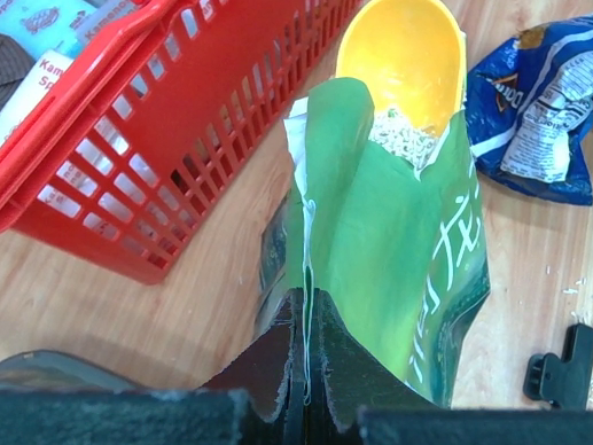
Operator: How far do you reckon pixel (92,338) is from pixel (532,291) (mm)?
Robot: They're about 378 mm apart.
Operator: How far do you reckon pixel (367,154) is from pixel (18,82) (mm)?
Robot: They're about 335 mm apart.
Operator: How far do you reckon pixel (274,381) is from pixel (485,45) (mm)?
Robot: They're about 516 mm apart.
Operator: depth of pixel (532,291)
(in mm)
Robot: About 403 mm from the camera.
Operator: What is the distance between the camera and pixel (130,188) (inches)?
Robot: I'd estimate 12.9 in.
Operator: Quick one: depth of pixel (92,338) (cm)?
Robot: That's 43.3 cm.
